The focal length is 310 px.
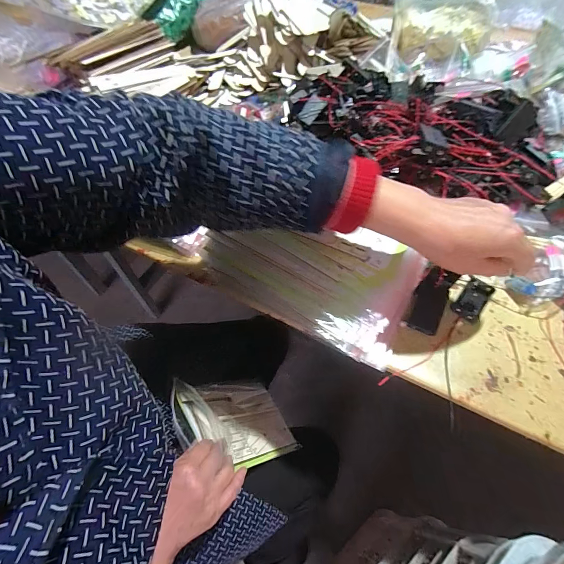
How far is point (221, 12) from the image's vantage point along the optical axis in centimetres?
72.9

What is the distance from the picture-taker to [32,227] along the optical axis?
0.220 m

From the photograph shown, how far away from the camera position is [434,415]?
3.131 feet

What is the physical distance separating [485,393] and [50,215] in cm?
43.4

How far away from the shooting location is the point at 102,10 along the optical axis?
0.646m

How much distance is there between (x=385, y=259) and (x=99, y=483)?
325mm

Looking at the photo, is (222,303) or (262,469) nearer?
(262,469)

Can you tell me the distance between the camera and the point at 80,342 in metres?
0.213

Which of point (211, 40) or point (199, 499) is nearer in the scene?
point (199, 499)

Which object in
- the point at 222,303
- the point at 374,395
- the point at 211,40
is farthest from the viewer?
the point at 222,303

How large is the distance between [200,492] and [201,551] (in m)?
0.132

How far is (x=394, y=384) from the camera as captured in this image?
1.005m

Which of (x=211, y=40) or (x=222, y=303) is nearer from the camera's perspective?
(x=211, y=40)

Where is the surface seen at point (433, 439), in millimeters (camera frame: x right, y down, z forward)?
(452, 470, 923)

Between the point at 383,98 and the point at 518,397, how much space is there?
471 mm

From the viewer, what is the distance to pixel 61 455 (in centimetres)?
20.6

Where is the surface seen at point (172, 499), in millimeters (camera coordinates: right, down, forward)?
(-118, 234, 333)

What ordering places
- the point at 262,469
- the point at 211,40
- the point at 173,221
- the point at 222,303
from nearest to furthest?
the point at 173,221 < the point at 262,469 < the point at 211,40 < the point at 222,303

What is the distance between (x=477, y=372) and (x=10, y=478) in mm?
409

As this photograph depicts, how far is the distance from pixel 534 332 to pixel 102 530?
47.0 centimetres

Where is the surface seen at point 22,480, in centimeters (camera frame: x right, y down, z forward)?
(-14.9, 11.4, 17.7)

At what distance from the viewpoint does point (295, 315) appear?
0.374m

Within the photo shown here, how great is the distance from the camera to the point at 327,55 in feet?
2.066
